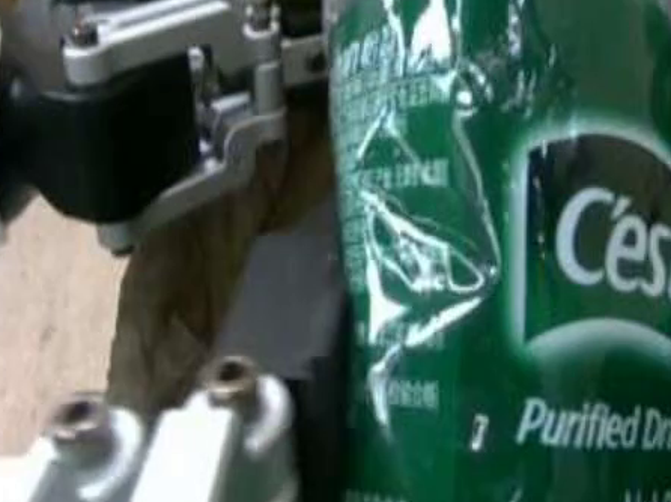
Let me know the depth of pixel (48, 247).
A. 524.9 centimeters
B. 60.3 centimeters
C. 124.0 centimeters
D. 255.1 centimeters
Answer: C. 124.0 centimeters
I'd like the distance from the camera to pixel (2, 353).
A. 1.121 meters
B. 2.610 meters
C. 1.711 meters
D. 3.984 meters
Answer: A. 1.121 meters
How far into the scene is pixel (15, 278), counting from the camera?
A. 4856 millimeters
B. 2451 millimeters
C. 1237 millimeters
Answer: C. 1237 millimeters
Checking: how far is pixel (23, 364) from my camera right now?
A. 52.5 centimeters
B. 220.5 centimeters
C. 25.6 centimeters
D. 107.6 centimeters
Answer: D. 107.6 centimeters
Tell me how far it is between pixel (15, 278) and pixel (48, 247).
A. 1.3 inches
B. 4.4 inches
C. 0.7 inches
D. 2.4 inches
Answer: D. 2.4 inches
